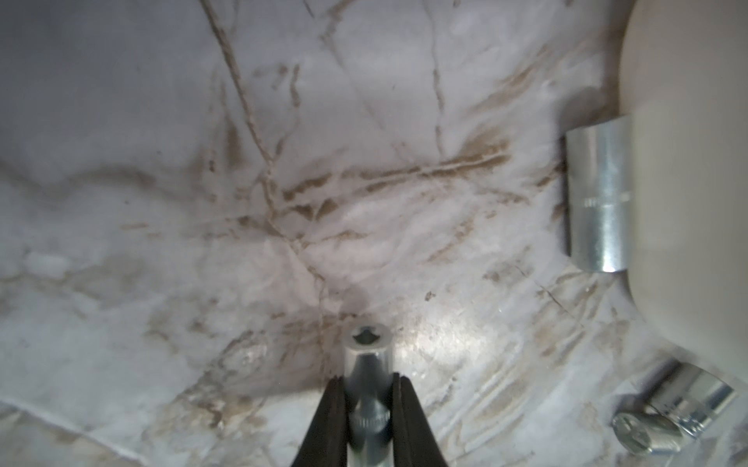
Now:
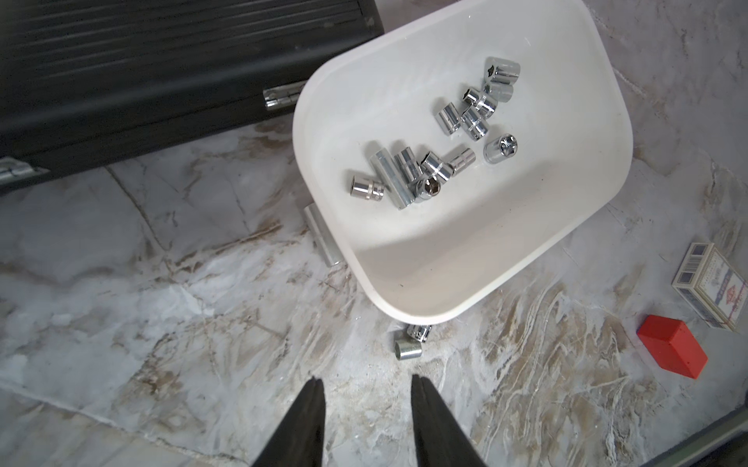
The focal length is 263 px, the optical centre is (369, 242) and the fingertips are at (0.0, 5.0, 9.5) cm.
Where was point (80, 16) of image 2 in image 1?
out of view
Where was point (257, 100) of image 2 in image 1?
out of view
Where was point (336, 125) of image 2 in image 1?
out of view
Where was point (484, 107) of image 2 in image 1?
out of view
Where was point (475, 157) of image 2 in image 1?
out of view
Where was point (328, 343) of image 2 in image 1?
[517, 396]
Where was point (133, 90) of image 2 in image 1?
out of view
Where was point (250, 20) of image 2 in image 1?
out of view
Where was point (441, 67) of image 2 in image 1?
out of view
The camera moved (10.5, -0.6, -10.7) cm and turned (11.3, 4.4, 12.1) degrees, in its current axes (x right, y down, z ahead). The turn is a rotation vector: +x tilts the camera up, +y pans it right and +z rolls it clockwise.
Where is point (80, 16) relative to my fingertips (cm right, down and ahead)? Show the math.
Match in image 1: out of view, so can't triangulate
Estimated depth: about 12.6 cm
Right of the camera: about -13.8 cm
Down from the camera: about -10.2 cm
Offset = (right, down, depth) - fingertips = (-13.8, -10.2, 12.6) - (0.0, 5.0, 9.5) = (-13.8, -15.2, 3.1) cm
Would the fingertips close on that exact spot? no
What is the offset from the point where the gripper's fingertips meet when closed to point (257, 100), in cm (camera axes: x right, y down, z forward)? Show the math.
Match in image 1: out of view, so can't triangulate
Estimated depth: about 16.7 cm
Right of the camera: about -7.1 cm
Down from the camera: about -8.4 cm
Offset = (right, down, depth) - fingertips = (-7.1, -8.4, 16.7) - (0.0, 5.0, 9.5) = (-7.1, -13.4, 7.2) cm
Would the fingertips close on that exact spot? no
